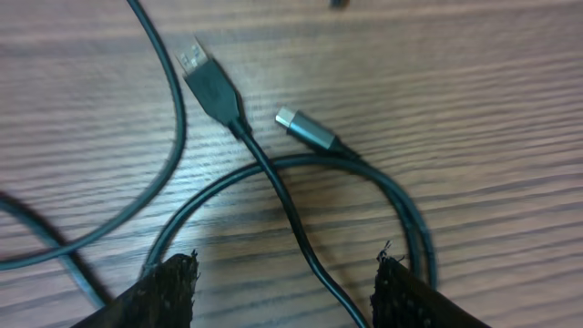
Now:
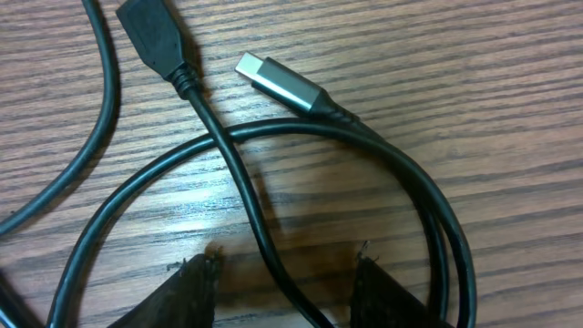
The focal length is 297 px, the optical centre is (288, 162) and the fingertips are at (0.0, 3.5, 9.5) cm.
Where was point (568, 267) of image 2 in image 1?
[498, 259]
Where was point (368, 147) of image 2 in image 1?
[367, 175]
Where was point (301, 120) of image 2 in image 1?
[319, 155]
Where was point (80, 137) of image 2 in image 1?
[154, 163]
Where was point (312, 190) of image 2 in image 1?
[326, 205]
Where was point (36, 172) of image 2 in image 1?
[119, 190]
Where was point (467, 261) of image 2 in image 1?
[432, 255]
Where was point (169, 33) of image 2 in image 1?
[228, 94]
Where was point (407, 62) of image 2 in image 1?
[392, 115]
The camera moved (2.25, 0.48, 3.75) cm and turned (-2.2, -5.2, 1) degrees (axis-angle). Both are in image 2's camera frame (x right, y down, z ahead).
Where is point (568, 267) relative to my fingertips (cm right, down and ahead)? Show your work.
Same point in image 1: (498, 259)
Lens distortion: small
With the camera's turn undone = (498, 259) rotated by (2.2, 5.2, -1) degrees = (540, 249)
Shift in x = 540 - 568 = -28 px
Pixels from centre = 540 - 288 = 252 px
Depth = (focal length * move right - pixels from centre * move ahead) / shift = (297 * 2.25 - 252 * 3.75) / (-28) = (668.25 - 945) / (-28) = -276.75 / (-28) = 9.9 cm
Right of the camera = (x - centre x) * depth / focal length = (568 - 288) * 9.9 / 297 = 9.3 cm
Down from the camera = (y - centre y) * depth / focal length = (267 - 162) * 9.9 / 297 = 3.5 cm
From the fingertips = (right, down, depth) - fingertips = (9.3, 3.5, 9.9) - (0.0, 3.5, 9.5) = (9.3, 0.0, 0.4) cm
Is that point where the fingertips would close? no
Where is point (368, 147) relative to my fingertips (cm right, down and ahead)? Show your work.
Same point in image 1: (367, 175)
Lens distortion: small
With the camera's turn undone = (367, 175) rotated by (2.2, 5.2, -1) degrees = (397, 162)
Shift in x = 397 - 368 = 29 px
Pixels from centre = 397 - 288 = 109 px
Depth = (focal length * move right - pixels from centre * move ahead) / shift = (297 * 2.25 - 109 * 3.75) / 29 = (668.25 - 408.75) / 29 = 259.5 / 29 = 8.9 cm
Right of the camera = (x - centre x) * depth / focal length = (368 - 288) * 8.9 / 297 = 2.4 cm
Down from the camera = (y - centre y) * depth / focal length = (147 - 162) * 8.9 / 297 = -0.4 cm
From the fingertips = (right, down, depth) - fingertips = (2.4, -0.4, 8.9) - (0.0, 3.5, 9.5) = (2.4, -3.9, -0.6) cm
Is that point where the fingertips would close? no
